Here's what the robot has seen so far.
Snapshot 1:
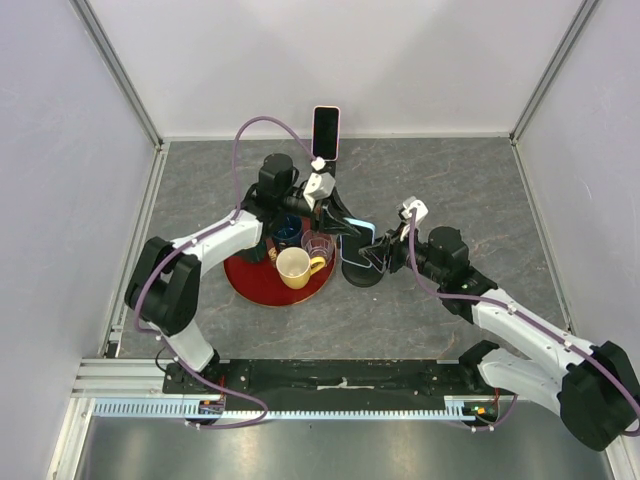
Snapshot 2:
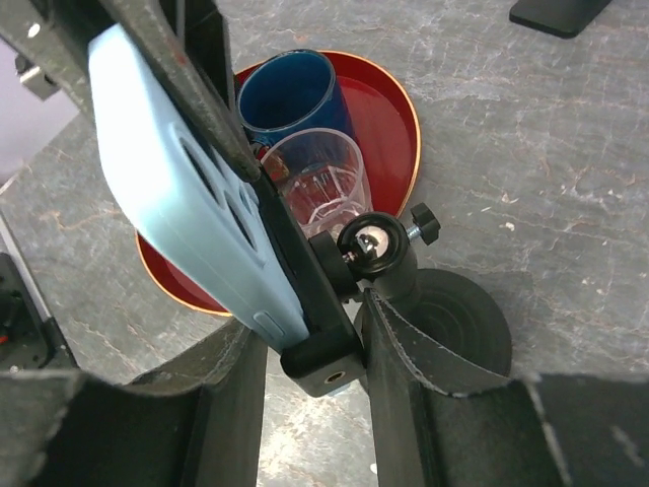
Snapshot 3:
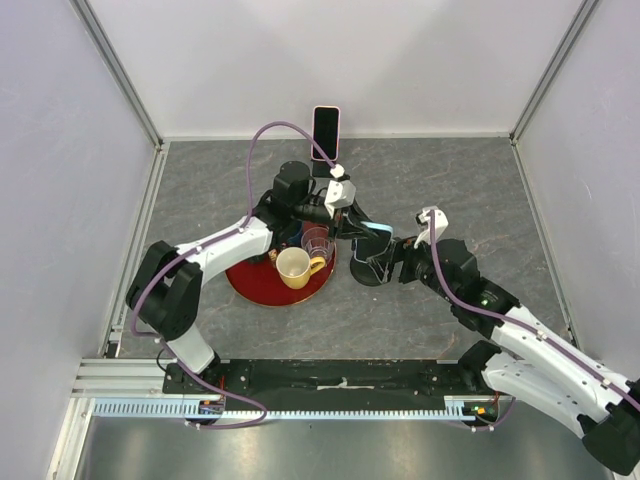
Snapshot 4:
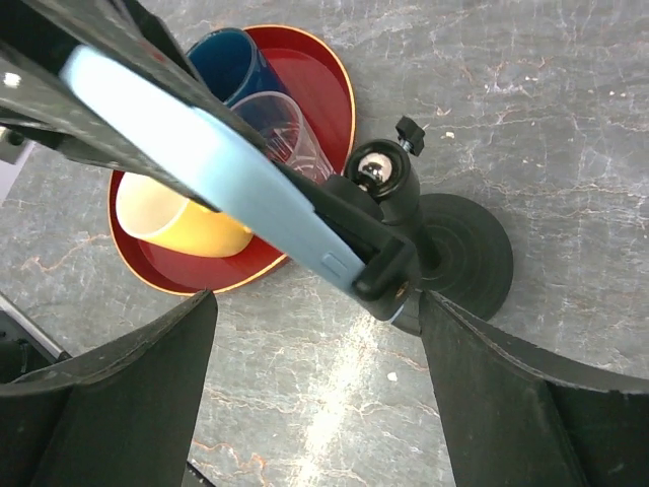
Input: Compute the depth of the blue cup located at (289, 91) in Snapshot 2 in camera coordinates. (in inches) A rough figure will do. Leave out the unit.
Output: 15
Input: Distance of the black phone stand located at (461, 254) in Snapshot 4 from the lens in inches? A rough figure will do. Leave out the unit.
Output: 11
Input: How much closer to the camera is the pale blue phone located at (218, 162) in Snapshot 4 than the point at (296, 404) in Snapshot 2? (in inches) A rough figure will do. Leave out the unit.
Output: 9
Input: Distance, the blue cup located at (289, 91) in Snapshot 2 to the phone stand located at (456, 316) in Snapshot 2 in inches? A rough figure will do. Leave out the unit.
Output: 10
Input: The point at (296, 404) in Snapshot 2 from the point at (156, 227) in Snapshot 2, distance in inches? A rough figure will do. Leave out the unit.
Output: 11
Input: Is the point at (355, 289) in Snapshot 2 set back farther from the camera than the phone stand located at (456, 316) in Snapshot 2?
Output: No
